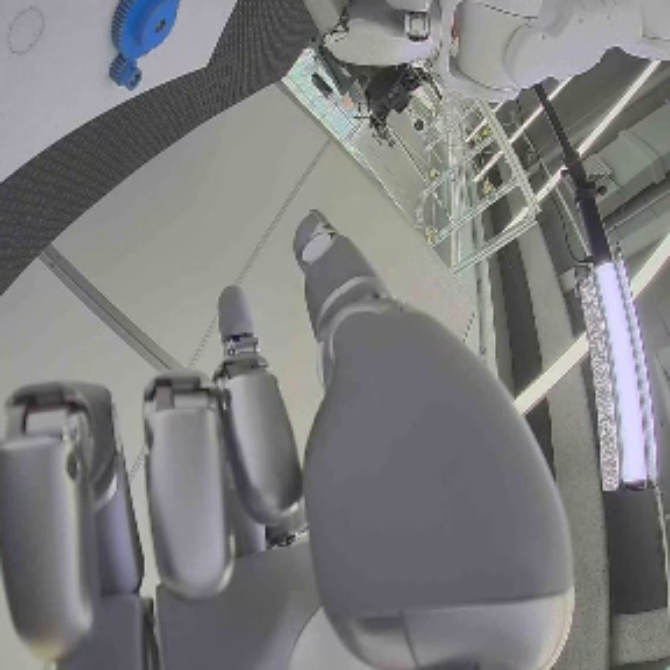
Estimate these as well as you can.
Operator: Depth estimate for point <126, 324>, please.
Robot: Around 90.1 cm.
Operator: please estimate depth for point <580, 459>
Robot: Around 152.5 cm.
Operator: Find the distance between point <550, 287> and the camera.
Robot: Around 209.7 cm.
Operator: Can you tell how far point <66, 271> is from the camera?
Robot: Around 79.4 cm.
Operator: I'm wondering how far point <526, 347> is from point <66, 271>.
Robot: Around 266.4 cm.
